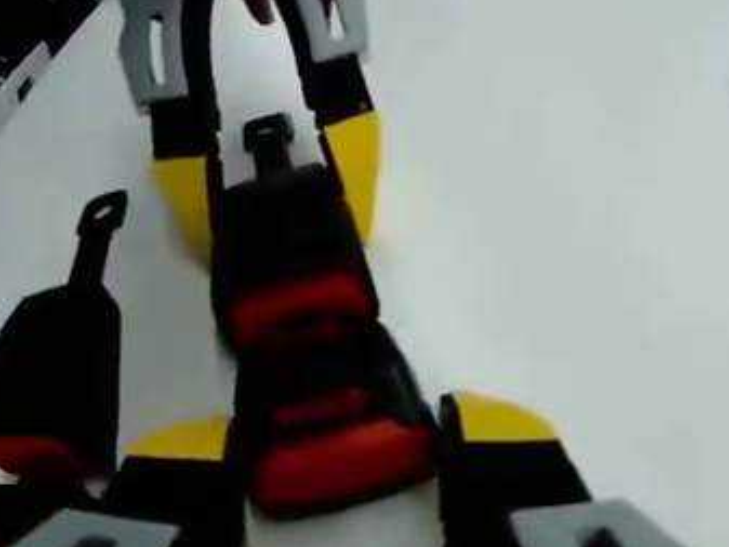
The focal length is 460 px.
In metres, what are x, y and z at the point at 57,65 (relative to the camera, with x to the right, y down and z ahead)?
(-0.384, -0.249, 0.433)

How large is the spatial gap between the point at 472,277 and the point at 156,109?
131 mm

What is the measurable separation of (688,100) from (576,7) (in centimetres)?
17.4

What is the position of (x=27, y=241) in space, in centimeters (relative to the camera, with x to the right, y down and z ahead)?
(-19.2, -1.2, 20.9)

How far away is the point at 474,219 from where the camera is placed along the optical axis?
0.598 ft

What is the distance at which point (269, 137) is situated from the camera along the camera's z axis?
216 mm

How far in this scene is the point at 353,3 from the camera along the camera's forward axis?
0.465 ft

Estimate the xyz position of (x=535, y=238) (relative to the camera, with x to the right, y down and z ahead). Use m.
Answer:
(0.068, -0.012, 0.171)

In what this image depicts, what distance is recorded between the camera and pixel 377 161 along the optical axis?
16.2cm

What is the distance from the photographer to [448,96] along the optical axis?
0.247 meters

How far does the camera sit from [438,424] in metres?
0.109

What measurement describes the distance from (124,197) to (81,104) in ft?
0.652

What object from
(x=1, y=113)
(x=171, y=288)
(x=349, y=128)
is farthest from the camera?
(x=1, y=113)

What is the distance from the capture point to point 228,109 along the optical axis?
27.1cm

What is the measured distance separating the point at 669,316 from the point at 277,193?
152 millimetres

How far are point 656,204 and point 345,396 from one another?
16.1 centimetres

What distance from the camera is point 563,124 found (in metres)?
0.218

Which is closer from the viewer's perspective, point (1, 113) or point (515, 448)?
point (515, 448)

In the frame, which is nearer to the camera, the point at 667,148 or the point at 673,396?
the point at 673,396

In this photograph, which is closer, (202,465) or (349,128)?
(202,465)

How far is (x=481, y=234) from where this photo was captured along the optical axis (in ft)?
0.580

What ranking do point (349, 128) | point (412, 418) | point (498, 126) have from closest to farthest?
point (412, 418) < point (349, 128) < point (498, 126)

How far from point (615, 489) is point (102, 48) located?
602mm
